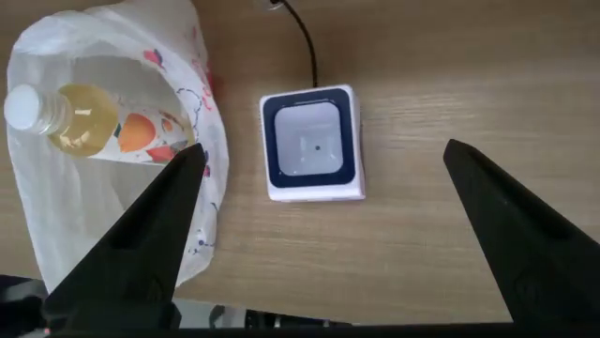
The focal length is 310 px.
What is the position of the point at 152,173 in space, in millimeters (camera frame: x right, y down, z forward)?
(-197, 7, 409)

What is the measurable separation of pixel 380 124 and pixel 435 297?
190 mm

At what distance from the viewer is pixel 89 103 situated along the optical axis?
26.3 cm

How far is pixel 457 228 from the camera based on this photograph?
312 millimetres

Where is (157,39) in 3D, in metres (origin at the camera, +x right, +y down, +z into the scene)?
(-0.143, -0.130, 0.308)

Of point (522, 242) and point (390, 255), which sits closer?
point (522, 242)

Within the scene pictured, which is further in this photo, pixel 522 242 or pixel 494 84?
pixel 494 84

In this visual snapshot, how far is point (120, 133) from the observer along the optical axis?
289mm

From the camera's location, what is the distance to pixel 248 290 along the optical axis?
364mm

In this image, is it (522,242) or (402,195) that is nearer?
(522,242)

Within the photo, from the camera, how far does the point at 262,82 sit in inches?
15.18

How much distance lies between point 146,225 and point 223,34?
1.258 feet

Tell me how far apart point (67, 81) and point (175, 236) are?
385mm

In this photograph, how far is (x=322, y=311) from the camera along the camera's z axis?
340mm

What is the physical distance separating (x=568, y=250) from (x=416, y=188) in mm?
264

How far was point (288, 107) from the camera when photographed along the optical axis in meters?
0.301

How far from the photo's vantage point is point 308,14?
1.239 ft

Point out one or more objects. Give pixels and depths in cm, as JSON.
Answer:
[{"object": "scanner", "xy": [312, 142], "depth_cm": 29.7}, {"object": "bottle", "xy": [89, 127], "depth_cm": 26.6}]
